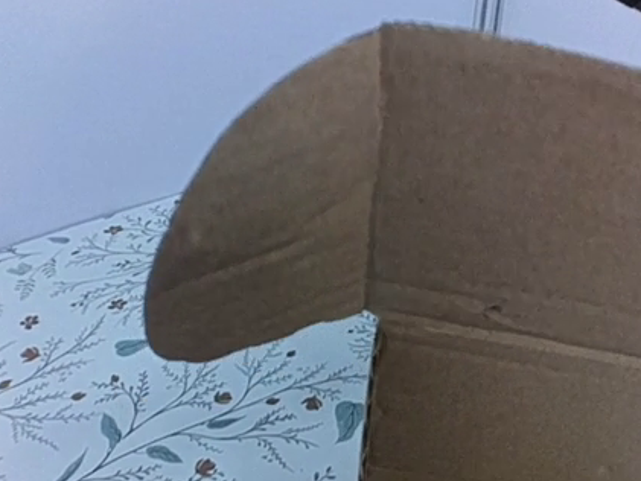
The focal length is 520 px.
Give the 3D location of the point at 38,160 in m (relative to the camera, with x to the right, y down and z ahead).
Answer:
(-0.273, -0.081, 0.451)

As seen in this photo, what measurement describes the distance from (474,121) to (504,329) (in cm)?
4.1

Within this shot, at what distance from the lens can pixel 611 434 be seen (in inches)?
3.92

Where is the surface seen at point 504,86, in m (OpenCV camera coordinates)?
(0.024, -0.020, 0.063)

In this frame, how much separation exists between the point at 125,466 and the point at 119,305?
0.16 metres

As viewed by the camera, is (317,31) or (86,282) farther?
(317,31)

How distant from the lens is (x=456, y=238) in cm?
7.8

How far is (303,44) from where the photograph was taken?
0.57m

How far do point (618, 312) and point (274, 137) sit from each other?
0.213 ft

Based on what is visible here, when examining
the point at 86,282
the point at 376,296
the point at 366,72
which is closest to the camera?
the point at 366,72

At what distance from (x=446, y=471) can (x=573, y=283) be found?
6.8cm

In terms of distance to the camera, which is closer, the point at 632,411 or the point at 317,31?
the point at 632,411

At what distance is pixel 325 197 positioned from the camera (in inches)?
2.89

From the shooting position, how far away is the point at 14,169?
1.442ft

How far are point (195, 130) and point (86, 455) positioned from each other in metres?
0.37

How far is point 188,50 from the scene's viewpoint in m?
0.50

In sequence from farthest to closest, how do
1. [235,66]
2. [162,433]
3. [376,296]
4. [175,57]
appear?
[235,66]
[175,57]
[162,433]
[376,296]

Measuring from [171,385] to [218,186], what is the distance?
0.912 feet

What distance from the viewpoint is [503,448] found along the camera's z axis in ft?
0.36

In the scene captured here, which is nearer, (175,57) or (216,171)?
(216,171)

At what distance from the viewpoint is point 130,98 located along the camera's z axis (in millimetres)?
482

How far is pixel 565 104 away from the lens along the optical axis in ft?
0.20

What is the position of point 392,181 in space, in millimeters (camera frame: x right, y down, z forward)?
(10, -9, 74)
